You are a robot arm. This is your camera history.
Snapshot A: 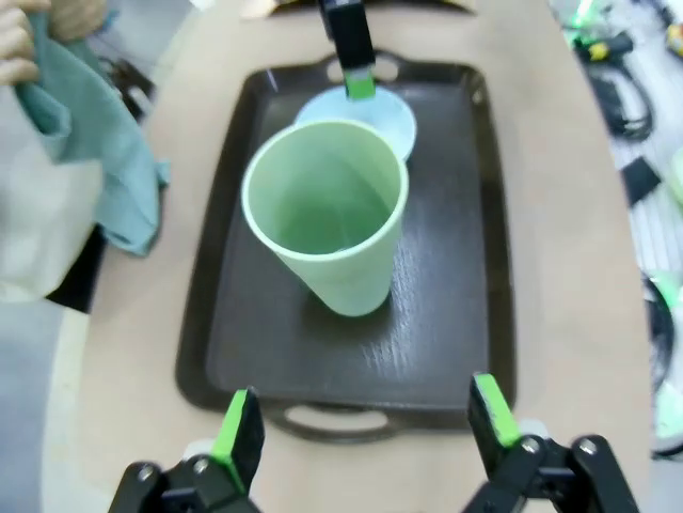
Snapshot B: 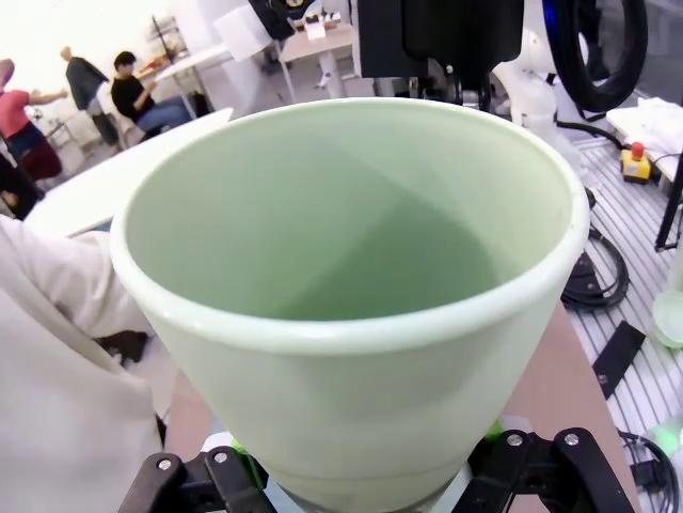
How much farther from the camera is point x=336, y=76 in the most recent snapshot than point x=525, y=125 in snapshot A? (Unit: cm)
164.5
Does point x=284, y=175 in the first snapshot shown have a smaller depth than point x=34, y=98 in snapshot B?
Yes.
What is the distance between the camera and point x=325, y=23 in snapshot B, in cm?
233.0
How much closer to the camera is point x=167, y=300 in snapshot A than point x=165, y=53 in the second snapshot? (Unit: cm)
333.2
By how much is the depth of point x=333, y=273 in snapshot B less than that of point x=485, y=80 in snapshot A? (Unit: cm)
25.3
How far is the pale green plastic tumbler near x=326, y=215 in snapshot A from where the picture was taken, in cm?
28.8
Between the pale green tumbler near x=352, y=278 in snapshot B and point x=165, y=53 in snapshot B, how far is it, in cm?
474.2
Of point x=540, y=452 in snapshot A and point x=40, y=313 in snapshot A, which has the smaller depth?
point x=540, y=452 in snapshot A
